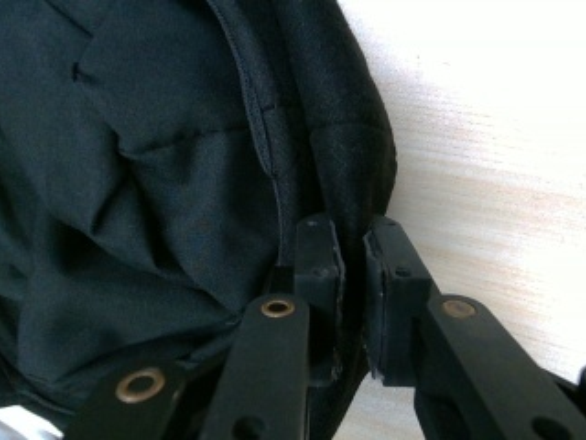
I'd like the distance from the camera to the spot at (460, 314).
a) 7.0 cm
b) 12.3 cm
a
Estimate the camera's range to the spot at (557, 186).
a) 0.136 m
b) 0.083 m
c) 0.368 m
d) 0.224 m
a
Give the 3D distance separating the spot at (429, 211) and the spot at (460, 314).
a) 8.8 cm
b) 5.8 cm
a
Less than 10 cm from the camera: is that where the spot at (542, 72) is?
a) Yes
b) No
b
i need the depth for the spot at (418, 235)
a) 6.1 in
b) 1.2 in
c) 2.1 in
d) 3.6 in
a
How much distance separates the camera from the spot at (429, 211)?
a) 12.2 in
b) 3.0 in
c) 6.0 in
c
